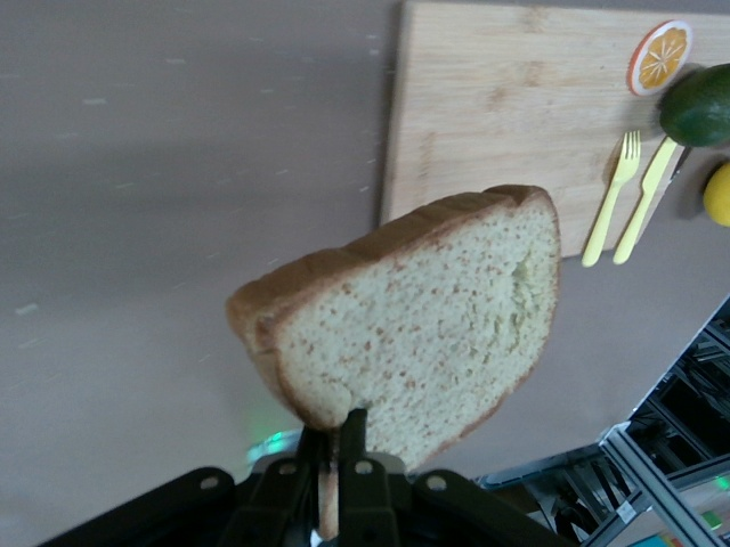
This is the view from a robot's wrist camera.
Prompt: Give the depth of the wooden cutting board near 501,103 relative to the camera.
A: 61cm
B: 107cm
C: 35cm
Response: C

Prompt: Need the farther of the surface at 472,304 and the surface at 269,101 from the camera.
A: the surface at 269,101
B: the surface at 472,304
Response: A

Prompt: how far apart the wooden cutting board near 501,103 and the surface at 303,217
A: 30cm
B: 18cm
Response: B

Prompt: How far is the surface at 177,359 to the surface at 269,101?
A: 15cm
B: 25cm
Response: B

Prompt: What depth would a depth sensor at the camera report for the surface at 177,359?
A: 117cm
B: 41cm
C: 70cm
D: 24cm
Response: B

